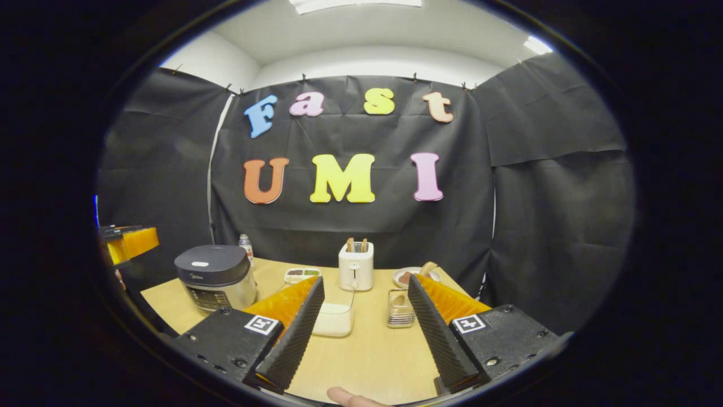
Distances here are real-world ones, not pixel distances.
**Question:** I'm wondering how far the point at (311,223) is from the point at (420,294).
**Answer:** Around 89.5cm.

**Question:** If I'm looking through this camera, how far away is the point at (445,220)?
**Answer:** Its depth is about 92.3cm.

**Question:** What is the distance between the camera and the point at (255,108)?
**Answer:** The point at (255,108) sits about 91.0cm away.

**Question:** distance from camera to the point at (409,212)?
**Answer:** I'd say 92.9cm.

